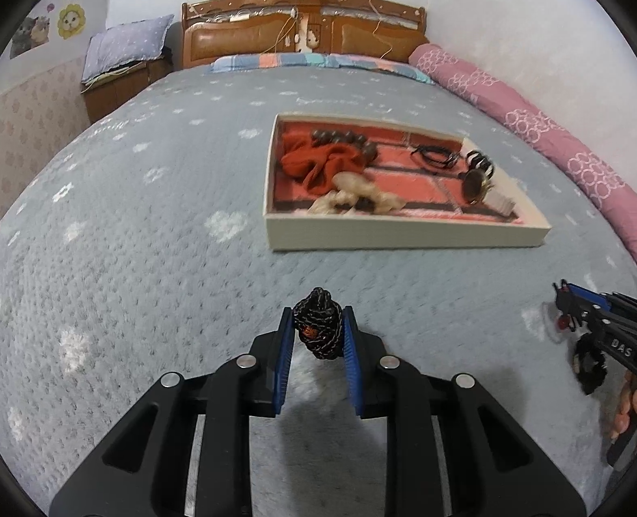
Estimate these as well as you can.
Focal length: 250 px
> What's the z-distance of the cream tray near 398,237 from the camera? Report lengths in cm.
19.4 cm
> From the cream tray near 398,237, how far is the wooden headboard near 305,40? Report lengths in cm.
175.4 cm
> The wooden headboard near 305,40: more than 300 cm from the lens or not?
No
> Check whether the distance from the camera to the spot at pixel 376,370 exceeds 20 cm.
No
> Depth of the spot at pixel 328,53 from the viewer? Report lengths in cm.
127.4 cm
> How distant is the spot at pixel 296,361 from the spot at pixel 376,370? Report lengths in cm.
8.1 cm
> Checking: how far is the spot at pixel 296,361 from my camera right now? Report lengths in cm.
14.2 cm
